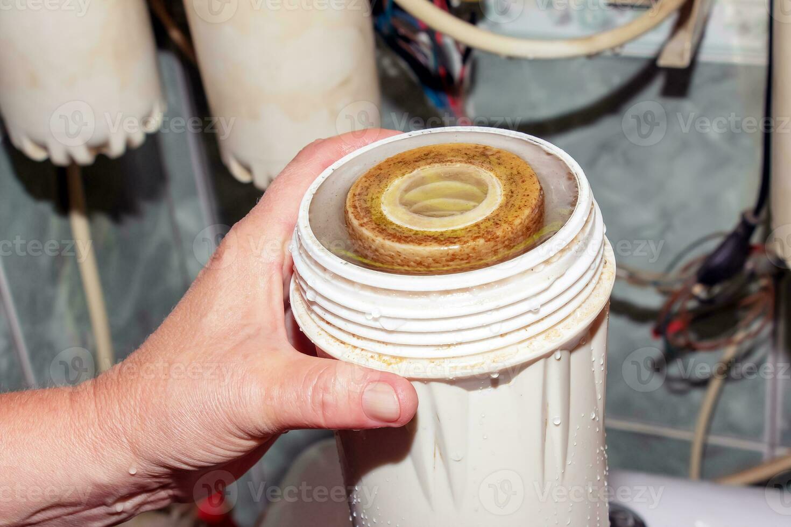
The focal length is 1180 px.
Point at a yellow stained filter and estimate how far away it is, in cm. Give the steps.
Location: (444, 209)
Opposite edges: (346, 222), (543, 197)
Apparent size = sqrt((543 - 346)^2 + (222 - 197)^2) = 199 px
Actual size ≈ 6.3 cm
Depth = focal length * actual size / apparent size = 1180 * 6.3 / 199 = 37.4 cm
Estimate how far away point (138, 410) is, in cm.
41.9
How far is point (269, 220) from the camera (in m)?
0.438
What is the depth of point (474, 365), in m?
0.359
